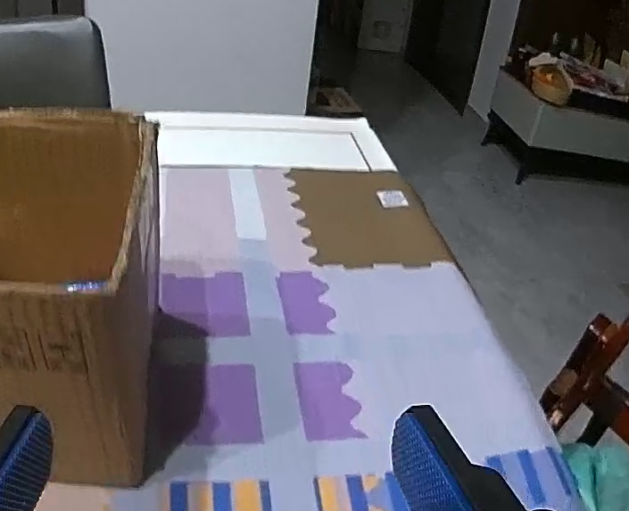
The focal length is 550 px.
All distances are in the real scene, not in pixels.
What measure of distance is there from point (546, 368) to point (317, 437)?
4.335 ft

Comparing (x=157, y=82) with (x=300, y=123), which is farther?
(x=157, y=82)

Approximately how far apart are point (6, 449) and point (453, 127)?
2.782 meters

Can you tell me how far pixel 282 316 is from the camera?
397 millimetres

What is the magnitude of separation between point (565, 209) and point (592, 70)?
0.648 metres

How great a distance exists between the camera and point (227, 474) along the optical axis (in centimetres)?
28.9

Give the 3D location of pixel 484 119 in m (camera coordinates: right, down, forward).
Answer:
(0.860, -0.662, 2.589)

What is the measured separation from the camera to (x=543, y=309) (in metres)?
1.647

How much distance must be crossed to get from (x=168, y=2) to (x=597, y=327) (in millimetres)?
1195

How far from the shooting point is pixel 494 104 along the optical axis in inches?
94.91

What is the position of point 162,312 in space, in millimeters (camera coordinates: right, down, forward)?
(-107, 41, 379)

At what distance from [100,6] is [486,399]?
1.279 meters

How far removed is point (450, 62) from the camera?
9.654 ft

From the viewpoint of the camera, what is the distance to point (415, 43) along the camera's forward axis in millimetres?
3327

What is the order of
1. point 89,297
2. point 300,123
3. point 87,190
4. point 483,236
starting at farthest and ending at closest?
point 483,236 > point 300,123 > point 87,190 > point 89,297

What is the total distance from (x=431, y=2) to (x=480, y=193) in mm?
1604

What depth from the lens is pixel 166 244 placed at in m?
0.441

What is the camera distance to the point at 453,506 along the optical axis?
91 mm

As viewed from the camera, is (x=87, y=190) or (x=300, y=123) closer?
(x=87, y=190)

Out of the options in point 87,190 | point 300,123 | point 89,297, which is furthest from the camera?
point 300,123

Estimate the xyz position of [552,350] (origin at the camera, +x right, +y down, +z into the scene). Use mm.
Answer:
(712, 271, 1506)

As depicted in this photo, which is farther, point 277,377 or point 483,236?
point 483,236

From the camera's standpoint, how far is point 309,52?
1.401m
